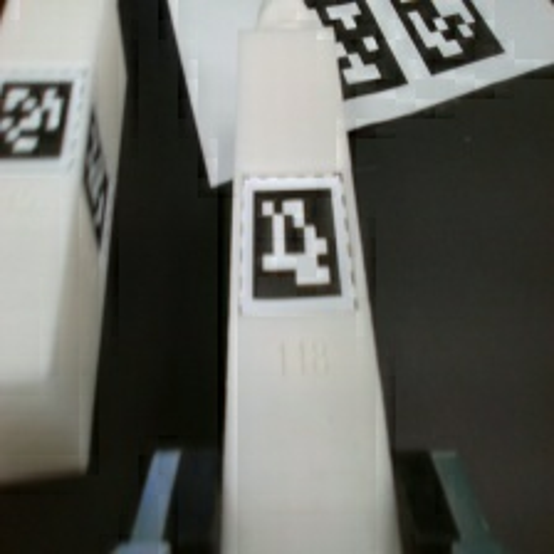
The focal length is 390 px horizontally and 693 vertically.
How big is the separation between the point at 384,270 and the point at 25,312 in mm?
112

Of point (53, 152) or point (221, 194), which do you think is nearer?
point (53, 152)

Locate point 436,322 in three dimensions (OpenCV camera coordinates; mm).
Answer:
(55, 10, 139)

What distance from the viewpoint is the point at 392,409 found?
12.5 cm

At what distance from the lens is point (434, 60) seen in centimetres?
19.5

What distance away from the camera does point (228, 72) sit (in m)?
0.18

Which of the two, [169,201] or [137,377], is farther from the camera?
[169,201]

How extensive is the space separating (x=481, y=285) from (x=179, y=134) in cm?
12.2

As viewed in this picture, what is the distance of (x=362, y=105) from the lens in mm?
177

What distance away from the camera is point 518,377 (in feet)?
0.44

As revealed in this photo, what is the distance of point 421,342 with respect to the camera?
13.5cm

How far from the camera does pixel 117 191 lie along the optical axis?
0.15 m

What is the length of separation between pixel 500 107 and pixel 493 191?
0.04 metres

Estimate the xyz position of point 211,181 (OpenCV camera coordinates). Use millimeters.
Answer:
(-27, -20, 152)

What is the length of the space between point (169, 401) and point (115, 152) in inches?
2.45

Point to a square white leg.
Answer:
[293,372]

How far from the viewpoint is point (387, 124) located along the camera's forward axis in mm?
174

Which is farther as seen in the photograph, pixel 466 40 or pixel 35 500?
pixel 466 40
